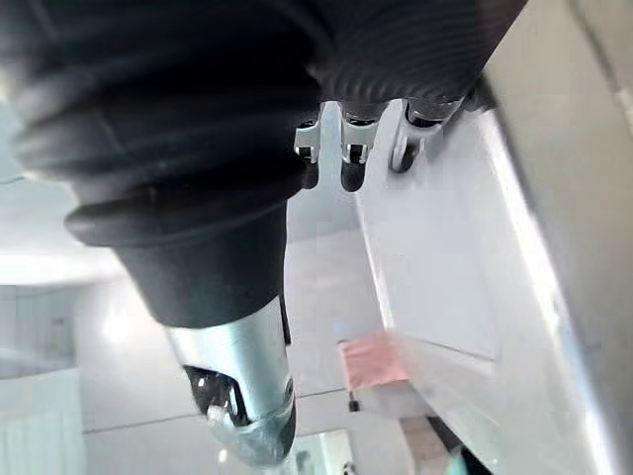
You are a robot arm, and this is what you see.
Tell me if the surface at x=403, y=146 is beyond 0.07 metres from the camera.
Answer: Yes.
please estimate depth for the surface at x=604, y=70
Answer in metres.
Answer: It's 0.081 metres away.
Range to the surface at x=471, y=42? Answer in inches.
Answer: The surface at x=471, y=42 sits about 3.2 inches away.
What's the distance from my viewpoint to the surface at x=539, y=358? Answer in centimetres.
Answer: Its depth is about 11.7 centimetres.
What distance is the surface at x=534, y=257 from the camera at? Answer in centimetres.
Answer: Close to 6.5 centimetres.
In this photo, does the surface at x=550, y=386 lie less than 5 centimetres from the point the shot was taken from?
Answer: No.
